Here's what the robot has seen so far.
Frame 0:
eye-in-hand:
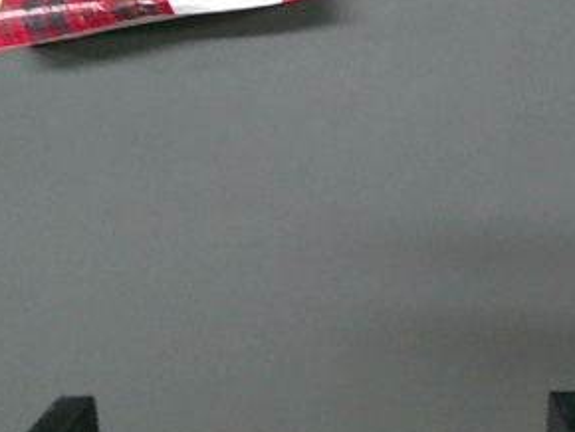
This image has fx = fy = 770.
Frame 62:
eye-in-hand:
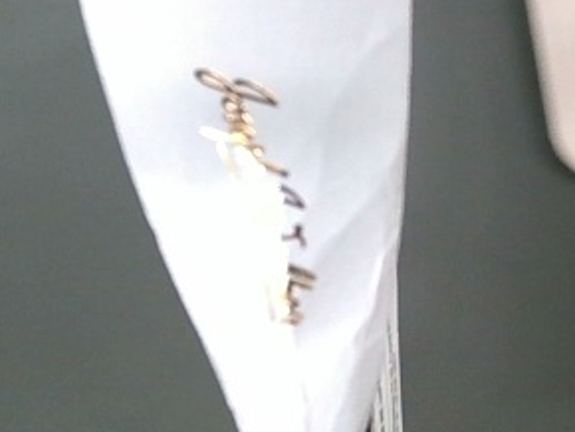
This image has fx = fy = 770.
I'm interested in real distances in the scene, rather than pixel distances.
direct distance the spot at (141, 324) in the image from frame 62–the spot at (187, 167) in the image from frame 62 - 38.0 cm.
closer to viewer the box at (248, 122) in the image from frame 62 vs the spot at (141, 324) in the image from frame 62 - The box at (248, 122) in the image from frame 62.
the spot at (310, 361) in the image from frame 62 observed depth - 10.0 cm.
